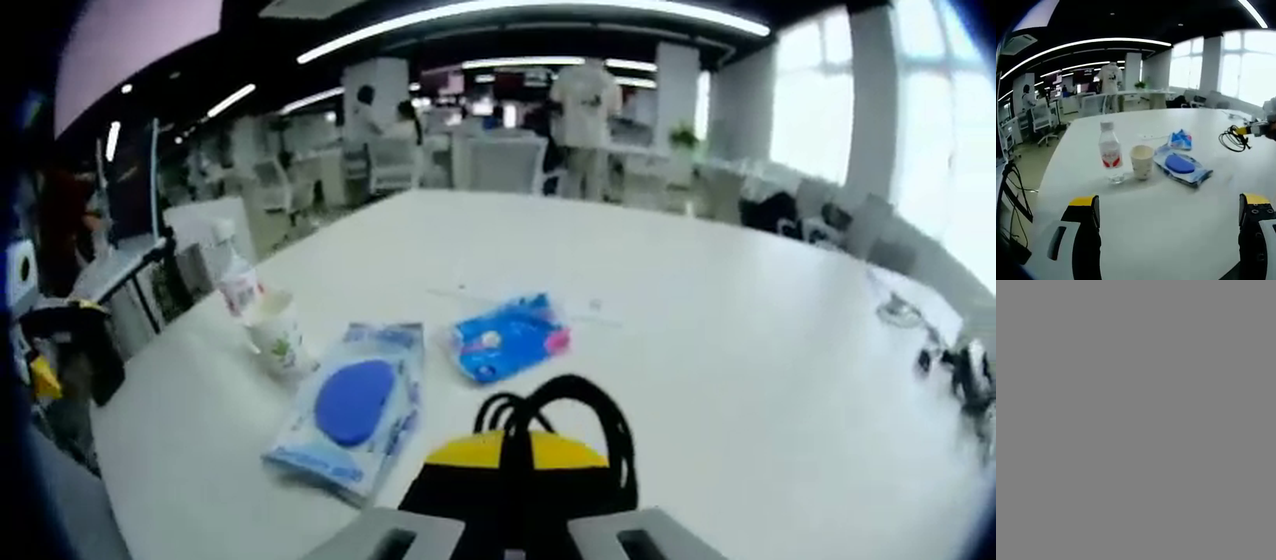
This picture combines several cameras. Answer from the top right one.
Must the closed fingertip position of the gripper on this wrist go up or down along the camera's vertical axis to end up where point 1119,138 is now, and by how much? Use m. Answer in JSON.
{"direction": "up", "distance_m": 0.058}

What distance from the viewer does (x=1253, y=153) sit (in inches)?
15.83

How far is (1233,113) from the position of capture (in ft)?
3.872

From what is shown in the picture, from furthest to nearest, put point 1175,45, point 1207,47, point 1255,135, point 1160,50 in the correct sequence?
point 1160,50
point 1175,45
point 1207,47
point 1255,135

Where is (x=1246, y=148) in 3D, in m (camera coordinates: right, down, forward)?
(0.557, 0.044, 0.446)

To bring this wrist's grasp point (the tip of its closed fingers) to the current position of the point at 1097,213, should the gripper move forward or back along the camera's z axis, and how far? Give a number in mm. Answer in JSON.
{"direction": "back", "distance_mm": 23}

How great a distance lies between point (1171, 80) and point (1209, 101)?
2.602 meters

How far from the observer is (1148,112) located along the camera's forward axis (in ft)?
3.438

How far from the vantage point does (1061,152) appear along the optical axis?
20.24 inches

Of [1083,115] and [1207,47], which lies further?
[1207,47]

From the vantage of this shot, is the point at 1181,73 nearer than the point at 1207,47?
No

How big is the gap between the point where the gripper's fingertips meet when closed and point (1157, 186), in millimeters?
220

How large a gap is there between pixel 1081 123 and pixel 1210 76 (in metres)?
2.991

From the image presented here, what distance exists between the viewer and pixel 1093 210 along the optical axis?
88mm

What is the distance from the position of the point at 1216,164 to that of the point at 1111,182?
372mm

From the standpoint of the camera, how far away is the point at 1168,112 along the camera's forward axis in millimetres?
1068

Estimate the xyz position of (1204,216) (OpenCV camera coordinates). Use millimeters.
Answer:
(149, 180, 212)

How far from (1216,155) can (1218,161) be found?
1.83 inches

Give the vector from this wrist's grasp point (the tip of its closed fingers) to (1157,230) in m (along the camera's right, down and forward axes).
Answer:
(0.009, 0.135, 0.085)

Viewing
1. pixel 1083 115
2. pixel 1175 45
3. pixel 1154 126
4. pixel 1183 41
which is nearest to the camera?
pixel 1154 126

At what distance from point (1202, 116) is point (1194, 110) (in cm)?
21.1

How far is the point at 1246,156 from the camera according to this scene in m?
0.394

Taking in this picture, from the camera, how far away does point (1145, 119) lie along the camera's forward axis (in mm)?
881

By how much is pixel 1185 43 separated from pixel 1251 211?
4.494m

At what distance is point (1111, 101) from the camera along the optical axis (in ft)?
8.955

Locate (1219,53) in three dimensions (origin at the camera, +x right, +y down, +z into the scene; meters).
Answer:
(1.751, -2.042, 1.836)
